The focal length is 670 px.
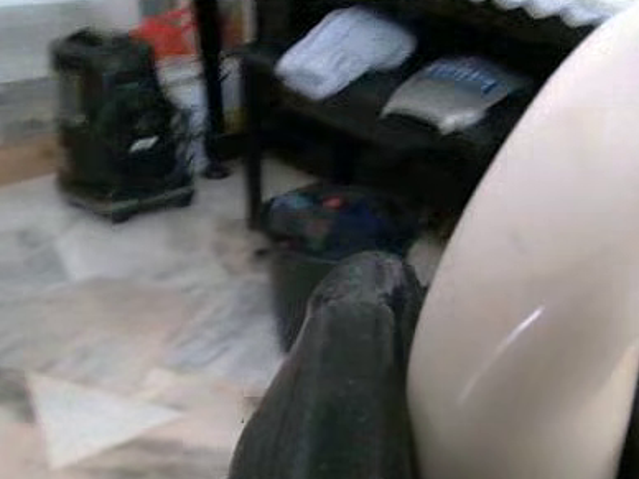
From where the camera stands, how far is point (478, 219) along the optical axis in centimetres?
6.0

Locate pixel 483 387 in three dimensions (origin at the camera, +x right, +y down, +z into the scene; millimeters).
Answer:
(14, 13, 55)

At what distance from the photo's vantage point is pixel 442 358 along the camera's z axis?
0.193 ft

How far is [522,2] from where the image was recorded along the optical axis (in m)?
0.999

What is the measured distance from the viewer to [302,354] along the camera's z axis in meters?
0.066

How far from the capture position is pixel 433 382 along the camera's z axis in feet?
0.195

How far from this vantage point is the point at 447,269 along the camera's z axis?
0.061 meters

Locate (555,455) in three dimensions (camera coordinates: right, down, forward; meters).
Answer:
(0.020, 0.019, 0.055)

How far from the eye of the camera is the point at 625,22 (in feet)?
0.217

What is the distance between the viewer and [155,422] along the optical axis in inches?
43.76

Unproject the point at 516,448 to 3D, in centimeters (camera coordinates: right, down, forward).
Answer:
(1.7, 1.8, 5.5)

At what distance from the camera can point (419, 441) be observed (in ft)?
0.203
